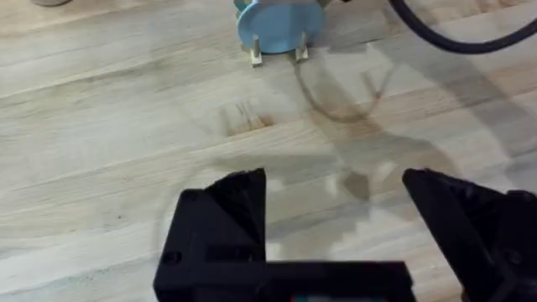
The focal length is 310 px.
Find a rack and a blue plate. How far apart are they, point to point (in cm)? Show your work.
Rack: pixel (278, 38), depth ~ 41.8 cm
Blue plate: pixel (281, 19), depth ~ 38.1 cm
Difference in the image plane ~ 0.9 cm
Depth difference = 41.8 - 38.1 = 3.7 cm
Straight-line distance = sqrt(difference in the image plane**2 + depth difference**2) = sqrt(0.9**2 + 3.7**2) = 3.8 cm
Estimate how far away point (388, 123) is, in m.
0.459
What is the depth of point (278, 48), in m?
0.440
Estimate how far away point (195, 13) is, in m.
0.467
